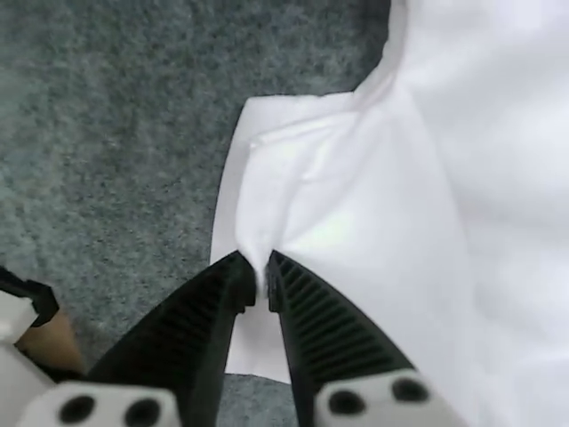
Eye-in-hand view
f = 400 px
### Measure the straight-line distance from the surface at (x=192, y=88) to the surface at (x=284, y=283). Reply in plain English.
distance from the surface at (x=192, y=88) to the surface at (x=284, y=283) is roughly 0.06 m

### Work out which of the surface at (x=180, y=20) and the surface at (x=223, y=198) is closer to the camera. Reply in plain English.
Between the surface at (x=180, y=20) and the surface at (x=223, y=198), the lens is nearest to the surface at (x=180, y=20).

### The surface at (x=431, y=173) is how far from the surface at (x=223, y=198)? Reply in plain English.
In the real scene, the surface at (x=223, y=198) and the surface at (x=431, y=173) are separated by 0.07 m, point to point.

